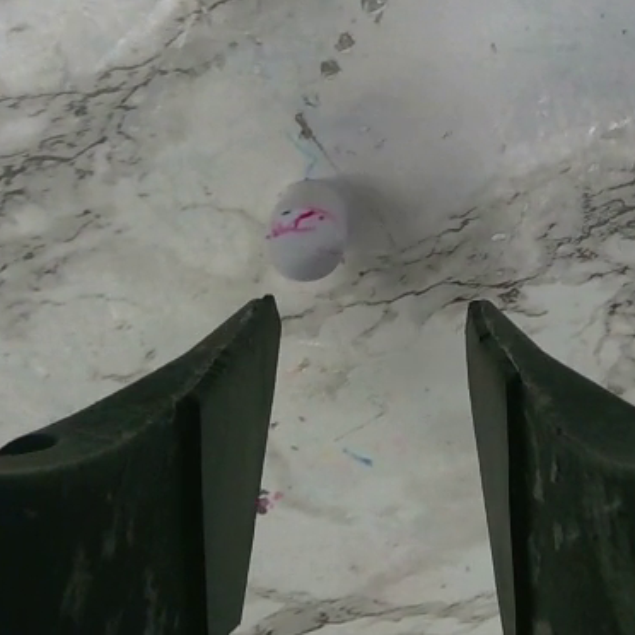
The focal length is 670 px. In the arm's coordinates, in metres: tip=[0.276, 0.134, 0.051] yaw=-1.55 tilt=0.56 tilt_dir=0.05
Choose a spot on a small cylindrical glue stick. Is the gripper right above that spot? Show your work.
Small cylindrical glue stick: at (309, 229)
Going straight down, the gripper lands at: (377, 260)
Gap right in the image ≈ -0.015 m
Gap up in the image ≈ 0.016 m
Image right, in the arm's axes = (cos(yaw), sin(yaw)) = (cos(-1.55), sin(-1.55)) = (0.021, -1.000)
Image up, in the arm's axes = (-sin(yaw), cos(yaw)) = (1.000, 0.021)
Move = gap right * image right + gap up * image up = -0.015 * (0.021, -1.000) + 0.016 * (1.000, 0.021) = (0.016, 0.015) m
Goal = tip + move = (0.276, 0.134) + (0.016, 0.015) = (0.292, 0.149) m
Distance to move = sqrt(0.016^2 + 0.015^2) = 0.022 m
Lined up (within 0.02 m)? 0.022 >= 0.02, so no
